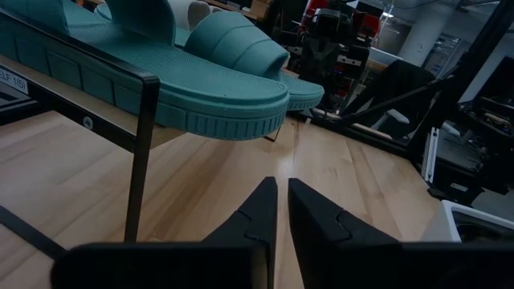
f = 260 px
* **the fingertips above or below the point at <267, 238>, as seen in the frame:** above
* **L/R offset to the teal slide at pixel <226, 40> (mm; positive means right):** -42
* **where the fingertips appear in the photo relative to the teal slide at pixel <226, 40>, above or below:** below
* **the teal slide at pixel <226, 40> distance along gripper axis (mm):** 173
